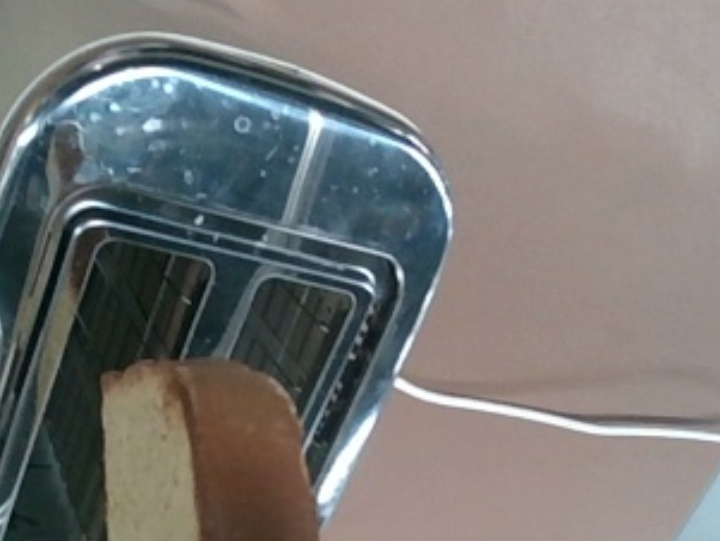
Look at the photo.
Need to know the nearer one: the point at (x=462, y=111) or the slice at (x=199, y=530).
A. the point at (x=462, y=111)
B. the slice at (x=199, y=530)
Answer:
B
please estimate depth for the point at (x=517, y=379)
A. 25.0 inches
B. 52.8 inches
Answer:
A
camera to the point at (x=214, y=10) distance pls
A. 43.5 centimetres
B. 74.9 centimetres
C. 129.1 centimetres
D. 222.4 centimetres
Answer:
A
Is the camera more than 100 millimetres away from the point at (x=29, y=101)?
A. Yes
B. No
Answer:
A
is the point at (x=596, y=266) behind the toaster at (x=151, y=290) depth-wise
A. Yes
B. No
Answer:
A
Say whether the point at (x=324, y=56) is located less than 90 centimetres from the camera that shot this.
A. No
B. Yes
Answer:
B
